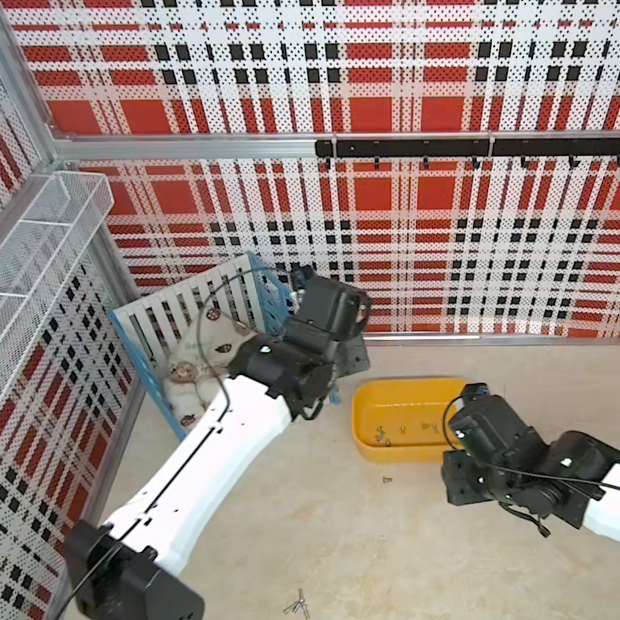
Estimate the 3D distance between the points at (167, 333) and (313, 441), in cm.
35.8
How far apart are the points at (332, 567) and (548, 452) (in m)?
0.495
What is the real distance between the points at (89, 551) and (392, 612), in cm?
53.1
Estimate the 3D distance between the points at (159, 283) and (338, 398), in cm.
45.9
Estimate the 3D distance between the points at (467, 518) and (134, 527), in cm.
63.5
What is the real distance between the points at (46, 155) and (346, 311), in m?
0.664
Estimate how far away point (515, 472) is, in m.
0.565
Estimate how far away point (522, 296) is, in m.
1.223
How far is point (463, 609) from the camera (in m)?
0.868
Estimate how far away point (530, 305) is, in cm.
124.3
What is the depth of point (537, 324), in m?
1.279
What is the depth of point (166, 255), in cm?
111.8
